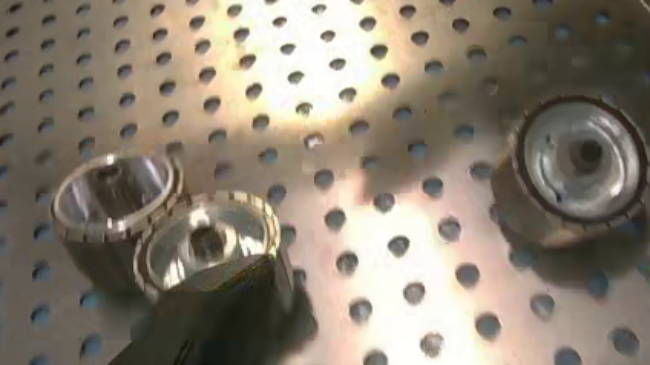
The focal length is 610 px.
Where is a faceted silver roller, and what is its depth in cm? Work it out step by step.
Pixel: (572, 178)
Opposite edges: (494, 194), (645, 144)
Size in the image = sqrt((645 - 494)**2 + (194 - 144)**2) = 159 px
Actual size ~ 4.1 cm
Distance = focal length * actual size / size in the image = 610 * 4.1 / 159 = 15.7 cm
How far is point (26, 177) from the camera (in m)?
0.199
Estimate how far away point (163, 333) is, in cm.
7.5
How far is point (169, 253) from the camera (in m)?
0.154
